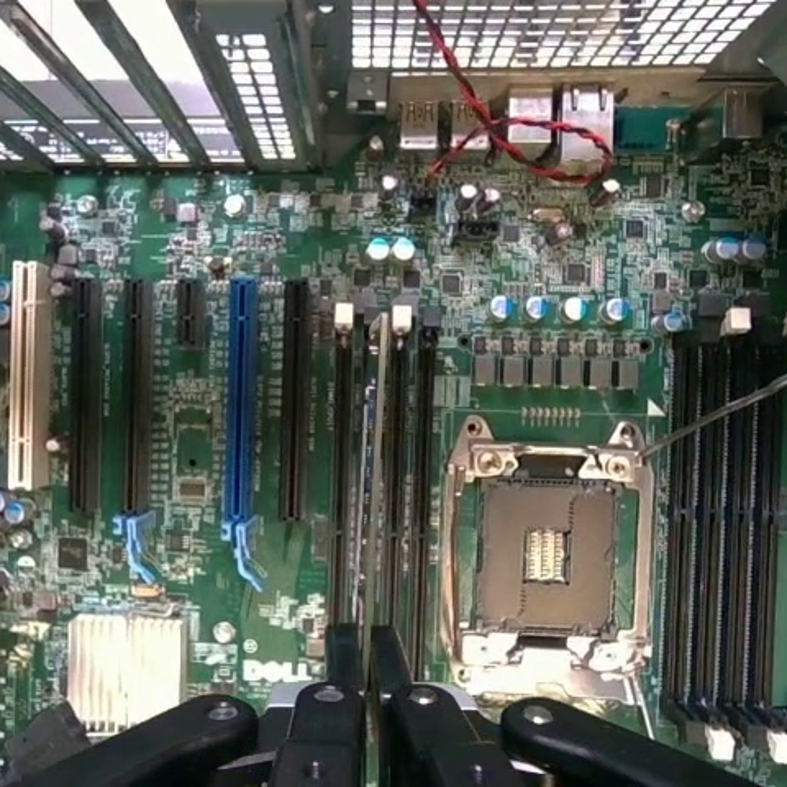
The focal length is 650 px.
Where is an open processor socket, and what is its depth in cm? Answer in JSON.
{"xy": [550, 551], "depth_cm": 24.1}
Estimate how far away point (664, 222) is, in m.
0.238
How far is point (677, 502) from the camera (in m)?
0.233
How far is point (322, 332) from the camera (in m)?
0.247
